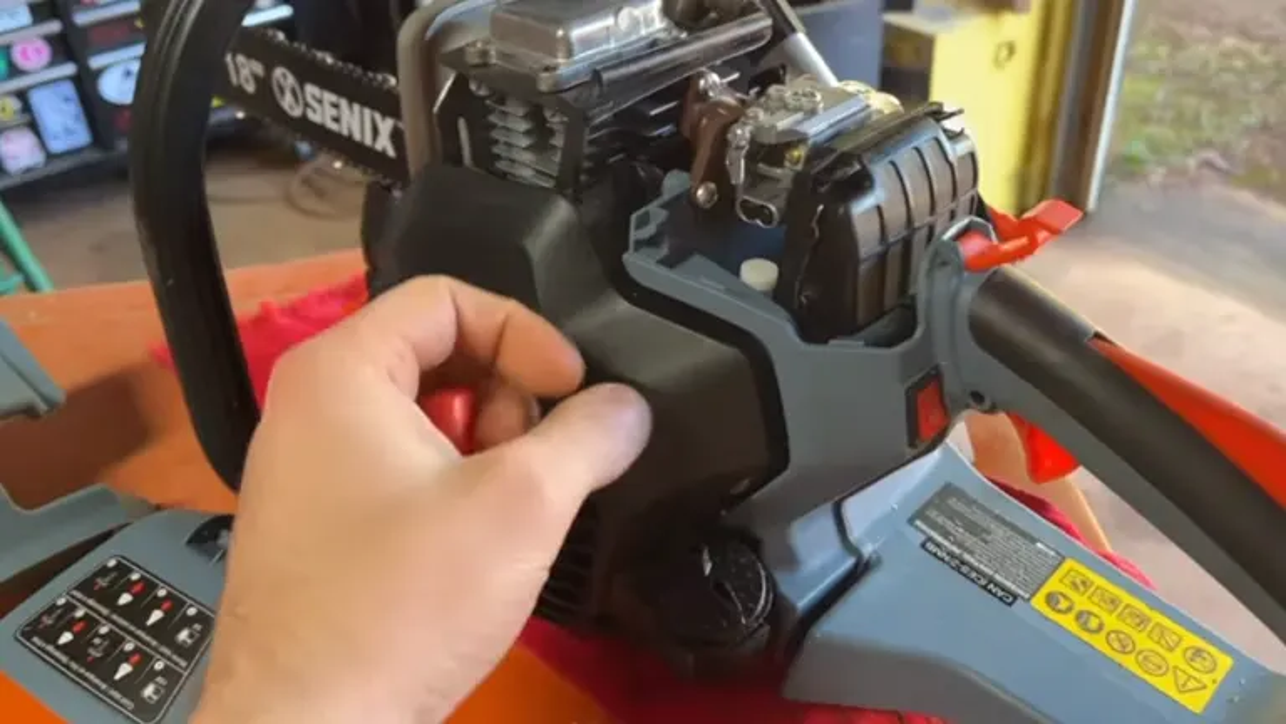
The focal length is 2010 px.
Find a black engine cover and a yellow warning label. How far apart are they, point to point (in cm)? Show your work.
Black engine cover: at (613, 347), depth ~ 74.7 cm
Yellow warning label: at (1134, 636), depth ~ 78.6 cm
Difference in the image plane ~ 23.2 cm
Depth difference = 78.6 - 74.7 = 3.9 cm
Total distance = sqrt(difference in the image plane**2 + depth difference**2) = sqrt(23.2**2 + 3.9**2) = 23.5 cm
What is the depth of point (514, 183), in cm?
76.1
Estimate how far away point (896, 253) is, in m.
0.704
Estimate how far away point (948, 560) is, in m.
0.818
